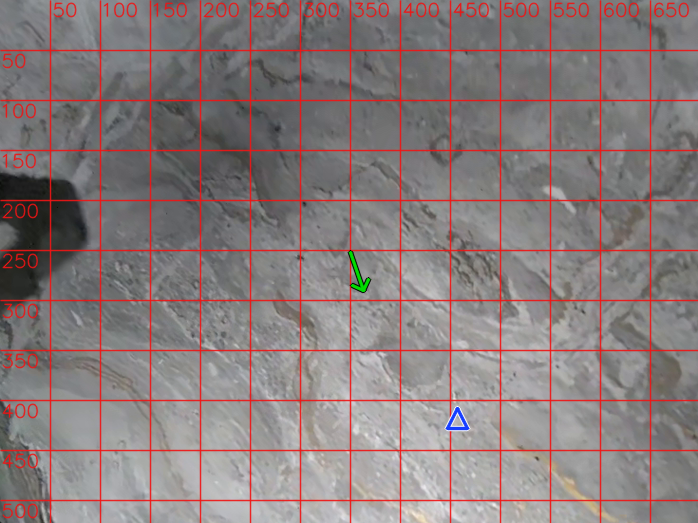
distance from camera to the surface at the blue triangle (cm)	23
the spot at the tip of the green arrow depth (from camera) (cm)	26
